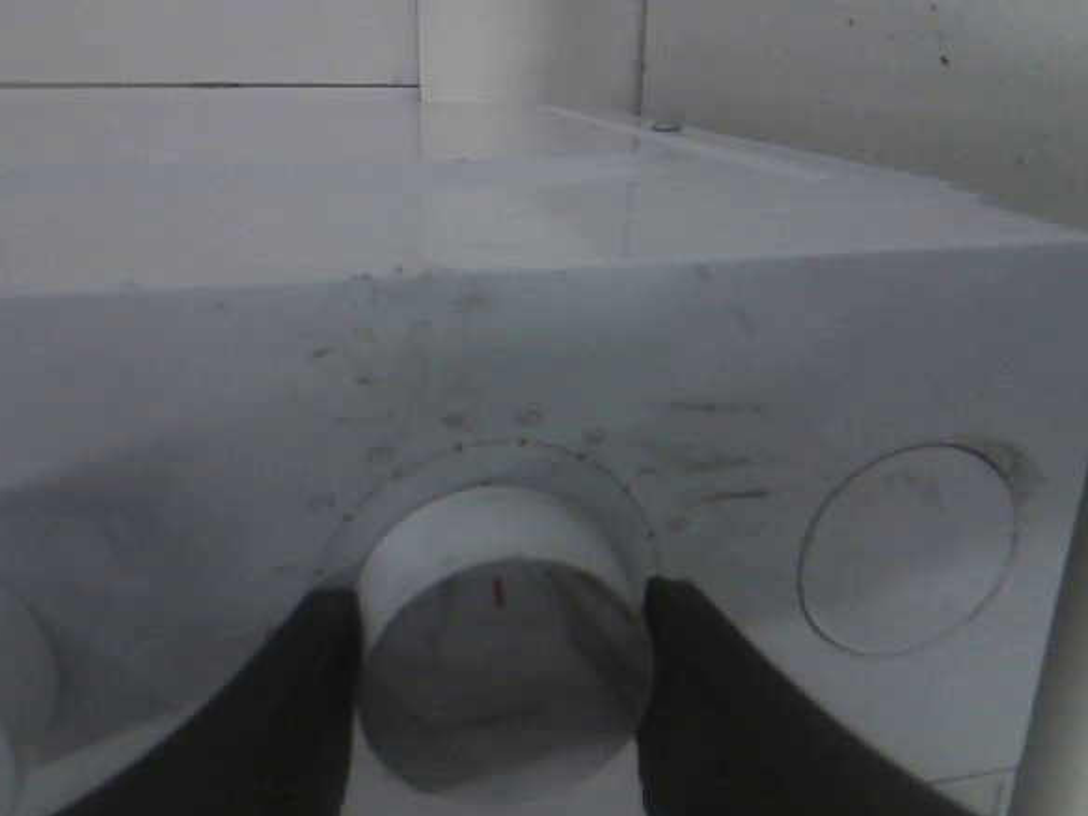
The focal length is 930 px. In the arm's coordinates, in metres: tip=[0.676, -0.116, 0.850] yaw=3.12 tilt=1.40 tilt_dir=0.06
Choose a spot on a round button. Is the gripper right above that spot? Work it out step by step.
Round button: at (911, 548)
Where the gripper would land: (493, 653)
Offset right in the image ≈ -0.009 m (measured parallel to the ground, though from here the point appears right of the landing spot)
Offset up in the image ≈ 0.004 m
Image right, in the arm's axes = (cos(yaw), sin(yaw)) = (cos(3.12), sin(3.12)) = (-1.000, 0.022)
Image up, in the arm's axes = (-sin(yaw), cos(yaw)) = (-0.022, -1.000)
Move = offset right * image right + offset up * image up = -0.009 * (-1.000, 0.022) + 0.004 * (-0.022, -1.000) = (0.009, -0.004) m
New position = tip + move = (0.676, -0.116) + (0.009, -0.004) = (0.685, -0.120) m
Length of the move = sqrt(0.009^2 + (-0.004)^2) = 0.010 m
Lined up (within 0.02 m)? 0.010 < 0.02, so yes
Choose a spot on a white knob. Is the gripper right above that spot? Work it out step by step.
White knob: at (502, 636)
Where the gripper would land: (493, 653)
Offset right in the image ≈ 0.010 m
Offset up in the image ≈ 0.010 m
Image right, in the arm's axes = (cos(yaw), sin(yaw)) = (cos(3.12), sin(3.12)) = (-1.000, 0.022)
Image up, in the arm's axes = (-sin(yaw), cos(yaw)) = (-0.022, -1.000)
Move = offset right * image right + offset up * image up = 0.010 * (-1.000, 0.022) + 0.010 * (-0.022, -1.000) = (-0.010, -0.010) m
New position = tip + move = (0.676, -0.116) + (-0.010, -0.010) = (0.666, -0.126) m
Length of the move = sqrt((-0.010)^2 + (-0.010)^2) = 0.014 m
Lined up (within 0.02 m)? 0.014 < 0.02, so yes
